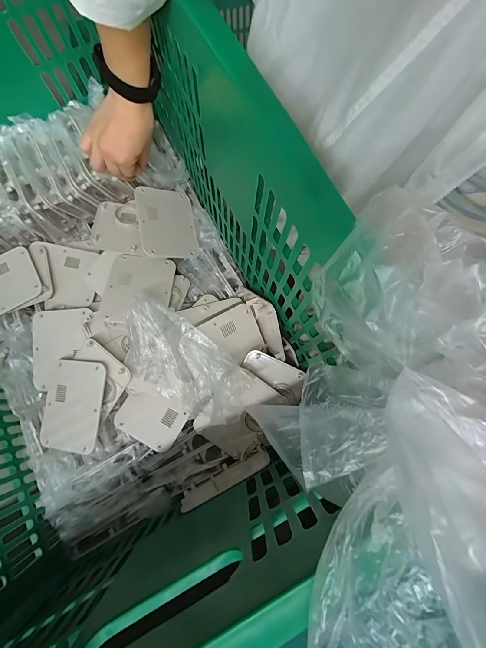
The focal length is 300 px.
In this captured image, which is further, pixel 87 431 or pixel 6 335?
pixel 6 335

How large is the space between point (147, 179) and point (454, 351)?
514 mm

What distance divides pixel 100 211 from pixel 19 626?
0.530m

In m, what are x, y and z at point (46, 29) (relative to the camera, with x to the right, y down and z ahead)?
(-0.257, -0.385, 0.391)

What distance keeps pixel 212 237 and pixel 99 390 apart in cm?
30.5

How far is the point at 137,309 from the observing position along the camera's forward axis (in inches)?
16.61

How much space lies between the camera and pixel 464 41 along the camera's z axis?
0.135m

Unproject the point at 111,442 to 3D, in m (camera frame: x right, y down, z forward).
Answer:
(-0.208, 0.186, 0.472)

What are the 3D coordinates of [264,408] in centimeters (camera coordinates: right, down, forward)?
(1.6, 6.4, 22.6)

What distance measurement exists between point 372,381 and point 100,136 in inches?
17.22

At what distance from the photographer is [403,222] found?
0.147 m

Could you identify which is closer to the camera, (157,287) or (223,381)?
(223,381)

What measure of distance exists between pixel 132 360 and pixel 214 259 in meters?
0.218

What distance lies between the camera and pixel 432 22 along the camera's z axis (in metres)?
0.133

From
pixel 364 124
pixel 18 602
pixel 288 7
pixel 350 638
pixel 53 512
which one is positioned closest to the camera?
pixel 350 638

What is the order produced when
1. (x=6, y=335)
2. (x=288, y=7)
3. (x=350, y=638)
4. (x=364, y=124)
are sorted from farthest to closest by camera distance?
(x=6, y=335) > (x=288, y=7) > (x=364, y=124) > (x=350, y=638)

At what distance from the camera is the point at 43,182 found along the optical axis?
46.4 cm

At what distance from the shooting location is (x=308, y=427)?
187mm

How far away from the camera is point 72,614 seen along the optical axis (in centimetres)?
26.2

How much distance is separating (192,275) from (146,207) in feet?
0.439

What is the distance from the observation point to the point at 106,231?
1.606 ft

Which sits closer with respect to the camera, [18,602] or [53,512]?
[18,602]

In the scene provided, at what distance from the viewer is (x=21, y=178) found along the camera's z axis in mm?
462
